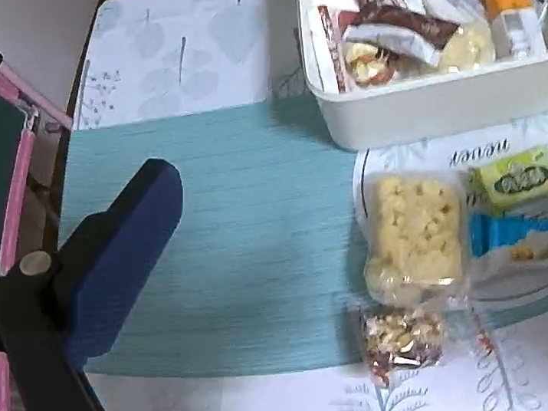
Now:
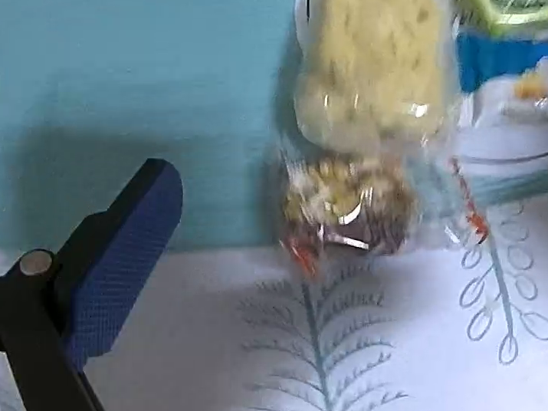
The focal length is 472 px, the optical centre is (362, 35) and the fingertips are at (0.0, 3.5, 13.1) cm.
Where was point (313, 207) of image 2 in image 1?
[384, 344]
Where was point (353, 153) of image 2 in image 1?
[406, 308]
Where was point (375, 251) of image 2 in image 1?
[423, 365]
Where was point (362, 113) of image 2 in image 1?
[411, 284]
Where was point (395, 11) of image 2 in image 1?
[428, 207]
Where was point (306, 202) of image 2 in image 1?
[379, 341]
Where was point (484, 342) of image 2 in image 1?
out of view
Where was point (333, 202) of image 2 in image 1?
[396, 340]
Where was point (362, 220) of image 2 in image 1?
[414, 348]
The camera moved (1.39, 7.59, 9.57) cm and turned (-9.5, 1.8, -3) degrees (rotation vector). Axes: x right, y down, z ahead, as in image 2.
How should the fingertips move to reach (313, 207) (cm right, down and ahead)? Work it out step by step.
In image 1: (384, 344)
Lens distortion: too large to triangulate
Depth ≈ 15.8 cm
Right of the camera ≈ -1.7 cm
Down from the camera ≈ 6.1 cm
Offset = (right, down, depth) - fingertips = (-1.7, 6.1, 15.8) - (0.0, 3.5, 13.1) = (-1.7, 2.6, 2.7) cm
Would the fingertips close on that exact spot? no
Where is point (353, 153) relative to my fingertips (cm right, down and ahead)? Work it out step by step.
In image 1: (406, 308)
Lens distortion: too large to triangulate
Depth ≈ 17.3 cm
Right of the camera = (x - centre x) × depth / focal length = (353 - 362) × 17.3 / 472 = -0.3 cm
Down from the camera = (y - centre y) × depth / focal length = (153 - 35) × 17.3 / 472 = 4.3 cm
Offset = (right, down, depth) - fingertips = (-0.3, 4.3, 17.3) - (0.0, 3.5, 13.1) = (-0.3, 0.8, 4.2) cm
Would the fingertips close on that exact spot? no
